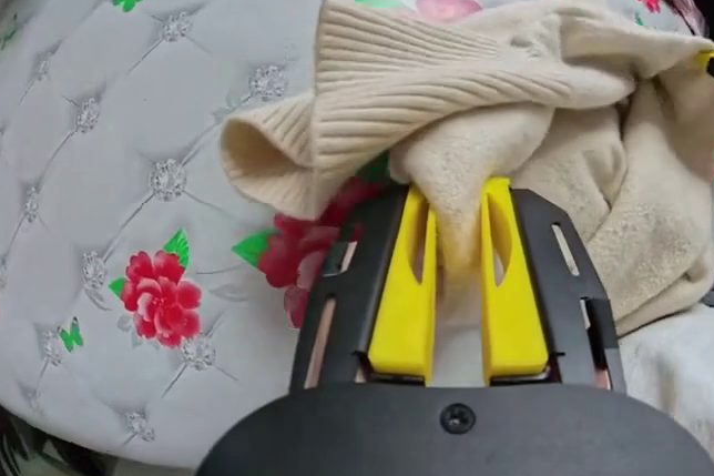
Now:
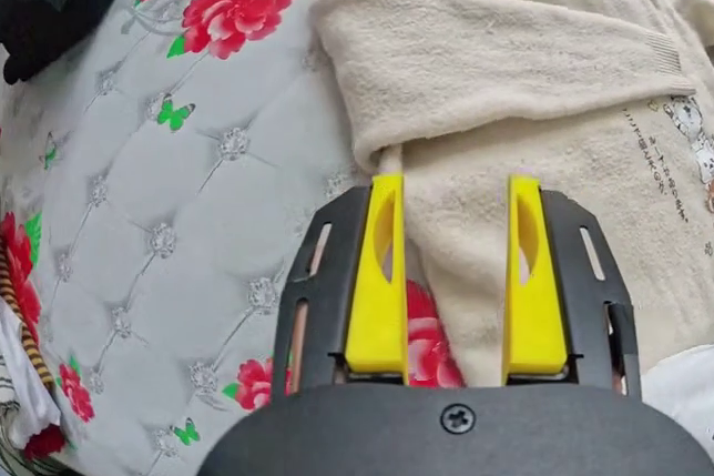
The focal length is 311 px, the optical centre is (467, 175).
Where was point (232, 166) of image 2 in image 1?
[169, 47]
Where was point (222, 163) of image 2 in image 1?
[161, 43]
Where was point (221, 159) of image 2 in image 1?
[161, 39]
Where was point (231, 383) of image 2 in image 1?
[118, 277]
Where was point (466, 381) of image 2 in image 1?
hidden
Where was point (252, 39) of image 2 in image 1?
out of view
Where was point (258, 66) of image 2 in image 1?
out of view
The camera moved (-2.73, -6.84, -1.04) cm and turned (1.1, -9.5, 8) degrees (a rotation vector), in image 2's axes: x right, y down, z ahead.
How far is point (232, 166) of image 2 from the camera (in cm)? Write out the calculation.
Match in image 1: (169, 47)
Lens distortion: too large to triangulate
Depth by eye ≈ 25.0 cm
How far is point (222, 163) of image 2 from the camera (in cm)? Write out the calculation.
Match in image 1: (161, 43)
Lens distortion: too large to triangulate
Depth by eye ≈ 24.8 cm
